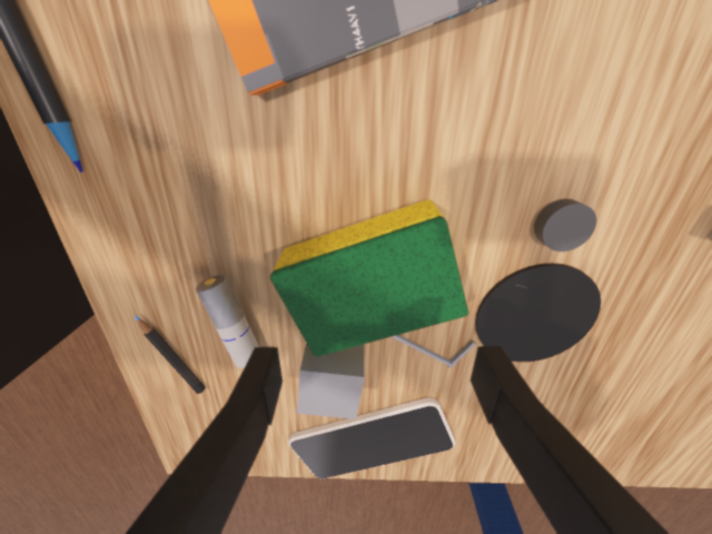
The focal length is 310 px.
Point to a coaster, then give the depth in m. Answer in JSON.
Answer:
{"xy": [539, 312], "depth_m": 0.227}

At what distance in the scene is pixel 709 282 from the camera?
0.22m

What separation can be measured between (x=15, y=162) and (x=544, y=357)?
0.71 meters

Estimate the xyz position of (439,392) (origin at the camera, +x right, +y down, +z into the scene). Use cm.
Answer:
(7.4, 11.0, 27.4)

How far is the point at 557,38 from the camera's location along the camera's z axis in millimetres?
155

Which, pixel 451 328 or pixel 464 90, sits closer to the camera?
pixel 464 90

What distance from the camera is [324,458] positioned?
30.8 cm

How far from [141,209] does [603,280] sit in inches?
12.41

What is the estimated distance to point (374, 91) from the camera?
0.17 metres

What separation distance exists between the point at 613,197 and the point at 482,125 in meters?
0.10

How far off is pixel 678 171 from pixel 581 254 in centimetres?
6.6

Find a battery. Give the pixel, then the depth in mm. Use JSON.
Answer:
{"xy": [227, 317], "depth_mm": 214}

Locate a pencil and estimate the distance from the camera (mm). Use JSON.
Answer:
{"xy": [170, 356], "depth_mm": 248}

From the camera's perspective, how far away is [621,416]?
286 millimetres

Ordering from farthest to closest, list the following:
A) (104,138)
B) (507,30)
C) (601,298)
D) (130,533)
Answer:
(601,298) > (104,138) > (507,30) > (130,533)

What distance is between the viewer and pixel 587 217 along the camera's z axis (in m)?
0.19

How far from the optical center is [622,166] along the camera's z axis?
7.20 inches

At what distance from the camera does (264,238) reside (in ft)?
0.68

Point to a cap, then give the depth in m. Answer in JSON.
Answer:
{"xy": [565, 225], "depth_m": 0.188}

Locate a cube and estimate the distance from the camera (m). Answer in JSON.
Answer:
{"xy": [332, 383], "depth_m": 0.209}

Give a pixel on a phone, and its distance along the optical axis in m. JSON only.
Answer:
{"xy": [374, 438], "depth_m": 0.292}

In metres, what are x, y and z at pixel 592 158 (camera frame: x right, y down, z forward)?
(0.137, -0.063, 0.181)

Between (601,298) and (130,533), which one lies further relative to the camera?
(601,298)
